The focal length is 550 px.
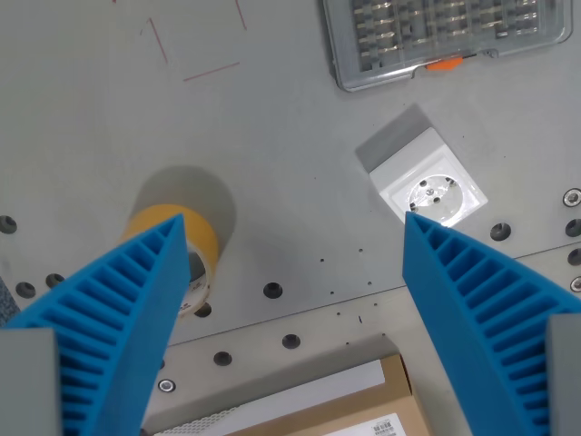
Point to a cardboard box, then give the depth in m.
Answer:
(354, 409), 0.503 m

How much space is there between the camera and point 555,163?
1.525 ft

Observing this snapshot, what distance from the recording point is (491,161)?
0.462 meters

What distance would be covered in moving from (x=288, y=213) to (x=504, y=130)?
0.191 metres

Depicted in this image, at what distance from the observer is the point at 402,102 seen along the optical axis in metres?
0.438

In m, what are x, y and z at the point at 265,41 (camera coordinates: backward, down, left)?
(-0.416, -0.138, 0.021)

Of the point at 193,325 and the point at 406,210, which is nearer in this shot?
the point at 406,210

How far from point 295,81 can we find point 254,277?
0.182 metres

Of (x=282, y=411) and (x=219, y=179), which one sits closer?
(x=219, y=179)

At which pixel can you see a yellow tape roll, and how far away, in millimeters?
(195, 238), 441 millimeters

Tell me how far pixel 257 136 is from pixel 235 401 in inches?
11.19

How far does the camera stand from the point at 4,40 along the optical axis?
0.411 meters

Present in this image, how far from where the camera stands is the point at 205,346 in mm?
538

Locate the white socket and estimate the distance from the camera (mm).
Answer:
(428,184), 434 mm

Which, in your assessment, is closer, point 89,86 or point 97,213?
point 89,86

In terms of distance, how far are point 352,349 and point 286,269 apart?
0.112 metres

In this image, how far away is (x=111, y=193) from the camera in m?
0.466

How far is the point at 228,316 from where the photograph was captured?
1.718 ft

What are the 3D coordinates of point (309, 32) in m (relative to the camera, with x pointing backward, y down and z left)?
(-0.414, -0.144, -0.012)

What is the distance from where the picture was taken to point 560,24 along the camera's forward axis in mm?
404
